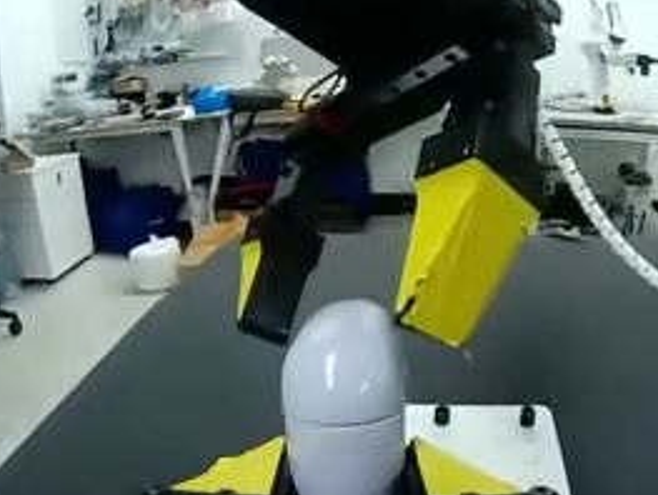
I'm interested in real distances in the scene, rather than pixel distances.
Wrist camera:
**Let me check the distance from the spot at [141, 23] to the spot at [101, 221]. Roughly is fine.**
135 cm

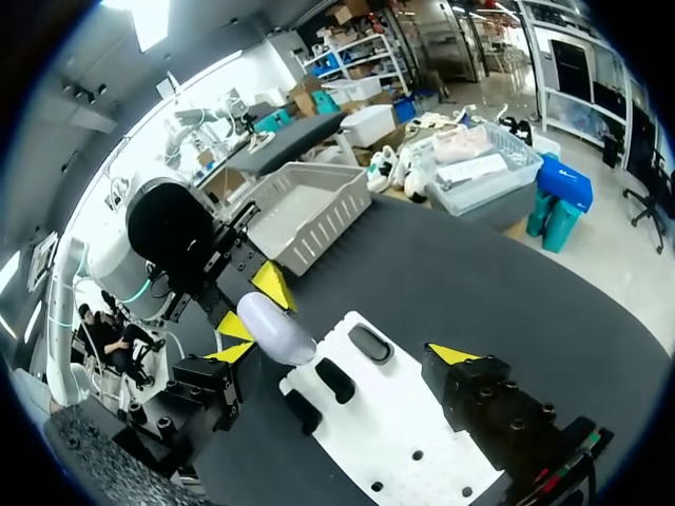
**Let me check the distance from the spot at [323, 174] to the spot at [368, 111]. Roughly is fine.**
142 cm

